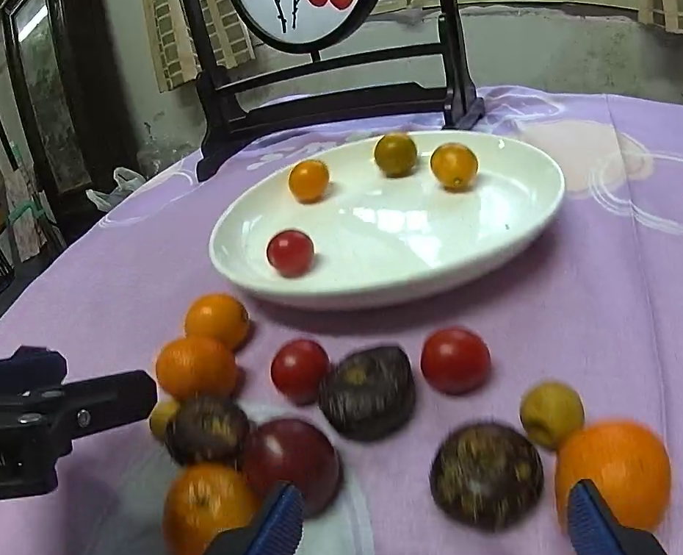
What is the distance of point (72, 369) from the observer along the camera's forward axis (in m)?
0.317

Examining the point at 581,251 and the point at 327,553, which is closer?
the point at 327,553

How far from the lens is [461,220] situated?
1.029ft

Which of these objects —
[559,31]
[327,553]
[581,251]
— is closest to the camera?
[327,553]

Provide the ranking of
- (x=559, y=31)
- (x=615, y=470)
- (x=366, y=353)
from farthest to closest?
(x=559, y=31)
(x=366, y=353)
(x=615, y=470)

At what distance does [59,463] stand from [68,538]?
0.063 metres

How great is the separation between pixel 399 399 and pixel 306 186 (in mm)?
248

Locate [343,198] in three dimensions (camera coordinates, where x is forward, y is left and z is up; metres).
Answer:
(0.393, 0.000, 0.069)

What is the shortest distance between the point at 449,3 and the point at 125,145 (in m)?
1.500

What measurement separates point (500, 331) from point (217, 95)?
0.553 metres

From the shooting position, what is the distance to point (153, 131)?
1588 mm

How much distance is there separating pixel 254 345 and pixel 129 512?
121 millimetres

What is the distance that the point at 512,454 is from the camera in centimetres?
14.4

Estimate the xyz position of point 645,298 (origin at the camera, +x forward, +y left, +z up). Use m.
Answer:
(0.207, -0.163, -0.005)

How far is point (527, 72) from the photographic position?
3.161 feet

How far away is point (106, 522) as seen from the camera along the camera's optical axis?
0.624 ft

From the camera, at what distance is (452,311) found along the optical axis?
0.799 ft

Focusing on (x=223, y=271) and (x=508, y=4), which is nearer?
(x=223, y=271)

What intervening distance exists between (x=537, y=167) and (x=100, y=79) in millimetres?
1649

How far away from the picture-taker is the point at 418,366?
21.8cm

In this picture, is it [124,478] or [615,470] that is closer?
[615,470]

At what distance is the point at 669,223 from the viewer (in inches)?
9.88

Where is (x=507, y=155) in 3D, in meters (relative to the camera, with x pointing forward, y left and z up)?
(0.350, -0.132, 0.106)
